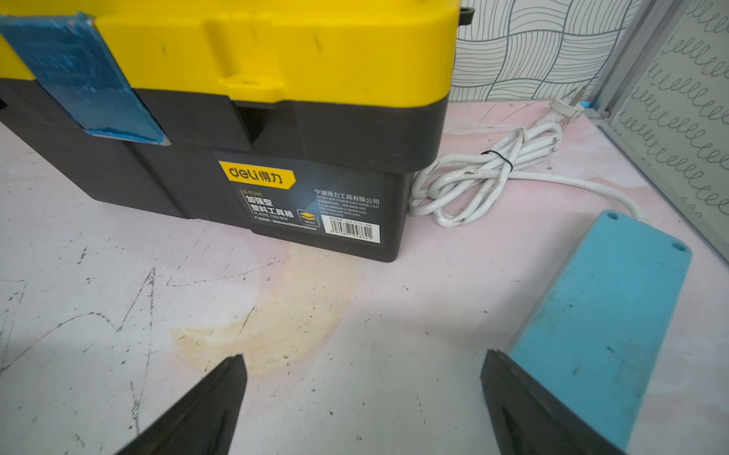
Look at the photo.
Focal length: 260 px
1. How far are you from the yellow-lidded black toolbox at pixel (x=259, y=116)? Measure from the fingertips. Report lengths in millimeters. A rough figure will do. Format: JSON
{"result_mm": 111}
